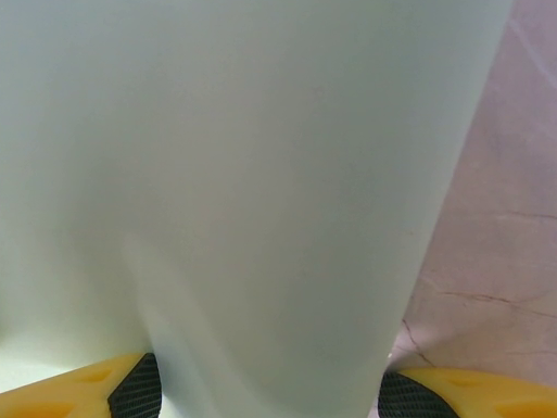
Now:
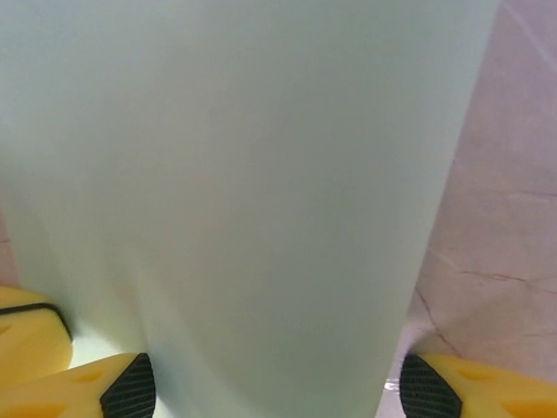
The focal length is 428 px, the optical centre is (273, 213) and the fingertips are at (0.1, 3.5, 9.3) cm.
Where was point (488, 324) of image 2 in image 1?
[472, 344]
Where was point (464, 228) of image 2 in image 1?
[447, 248]
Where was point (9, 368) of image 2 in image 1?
out of view
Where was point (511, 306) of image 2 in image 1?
[495, 326]
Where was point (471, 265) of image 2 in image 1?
[454, 286]
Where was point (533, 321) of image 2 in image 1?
[516, 340]
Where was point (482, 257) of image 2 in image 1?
[466, 279]
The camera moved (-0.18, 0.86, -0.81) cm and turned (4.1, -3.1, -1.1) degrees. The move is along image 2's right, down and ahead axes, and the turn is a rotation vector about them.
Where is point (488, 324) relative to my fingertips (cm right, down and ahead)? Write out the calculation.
Same point in image 1: (472, 344)
Lens distortion: small
Without the rotation = (472, 344) rotated by (-4.1, 3.1, 1.1) degrees = (504, 387)
Parallax in y = 387 - 324 = 63 px
Pixels from centre = 387 - 213 = 174 px
Depth = (focal length * move down - pixels from centre * move ahead) / parallax = (428 * 0.86 - 174 * (-0.81)) / 63 = (368.08 - (-140.94)) / 63 = 509.02 / 63 = 8.1 cm
Right of the camera = (x - centre x) * depth / focal length = (488 - 273) * 8.1 / 428 = 4.1 cm
Down from the camera = (y - centre y) * depth / focal length = (324 - 213) * 8.1 / 428 = 2.1 cm
From the fingertips = (right, down, depth) - fingertips = (4.1, 2.1, 8.1) - (0.1, 3.5, 9.3) = (4.0, -1.4, -1.2) cm
Would closing now pinch that exact spot? maybe
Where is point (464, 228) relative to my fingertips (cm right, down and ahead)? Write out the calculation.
Same point in image 1: (447, 248)
Lens distortion: small
Without the rotation = (447, 248) rotated by (-4.1, 3.1, 1.1) degrees = (475, 284)
Parallax in y = 284 - 228 = 56 px
Pixels from centre = 284 - 213 = 71 px
Depth = (focal length * move down - pixels from centre * move ahead) / parallax = (428 * 0.86 - 71 * (-0.81)) / 56 = (368.08 - (-57.51)) / 56 = 425.59 / 56 = 7.6 cm
Right of the camera = (x - centre x) * depth / focal length = (464 - 273) * 7.6 / 428 = 3.4 cm
Down from the camera = (y - centre y) * depth / focal length = (228 - 213) * 7.6 / 428 = 0.3 cm
From the fingertips = (right, down, depth) - fingertips = (3.4, 0.3, 7.6) - (0.1, 3.5, 9.3) = (3.3, -3.2, -1.7) cm
Would closing now pinch that exact spot? no
